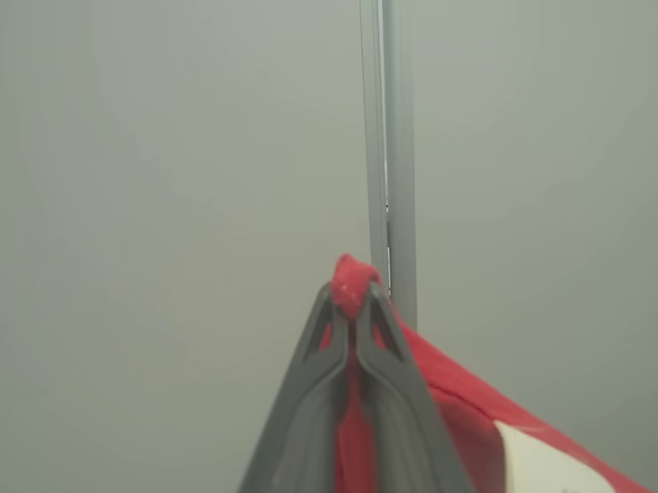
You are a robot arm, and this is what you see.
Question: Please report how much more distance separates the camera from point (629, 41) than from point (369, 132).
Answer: 17 centimeters.

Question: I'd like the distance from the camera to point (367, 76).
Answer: 60 centimeters.

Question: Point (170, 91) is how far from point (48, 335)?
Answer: 30 centimeters.

